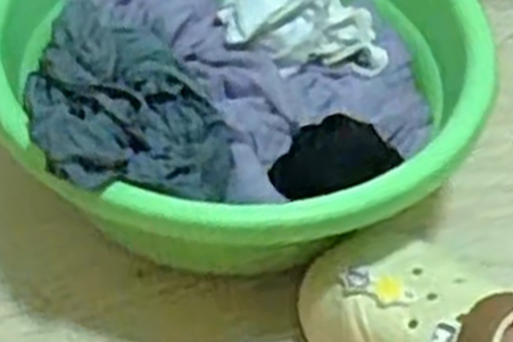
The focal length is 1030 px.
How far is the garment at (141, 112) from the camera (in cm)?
69.0
